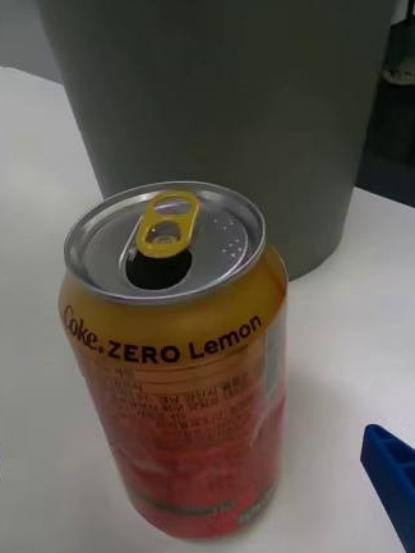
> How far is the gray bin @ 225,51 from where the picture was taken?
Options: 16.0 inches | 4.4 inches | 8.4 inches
8.4 inches
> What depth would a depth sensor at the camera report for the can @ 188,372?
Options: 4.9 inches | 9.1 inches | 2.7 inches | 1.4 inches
4.9 inches
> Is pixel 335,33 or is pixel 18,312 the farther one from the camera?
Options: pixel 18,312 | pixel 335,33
pixel 18,312
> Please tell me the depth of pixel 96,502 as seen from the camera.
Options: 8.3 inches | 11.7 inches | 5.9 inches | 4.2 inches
8.3 inches
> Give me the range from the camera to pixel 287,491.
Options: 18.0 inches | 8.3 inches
8.3 inches
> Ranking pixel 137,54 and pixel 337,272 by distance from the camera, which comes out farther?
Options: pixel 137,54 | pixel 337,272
pixel 337,272
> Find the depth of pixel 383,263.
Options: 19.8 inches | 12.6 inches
12.6 inches
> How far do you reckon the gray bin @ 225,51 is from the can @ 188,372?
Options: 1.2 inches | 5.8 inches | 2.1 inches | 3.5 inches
5.8 inches
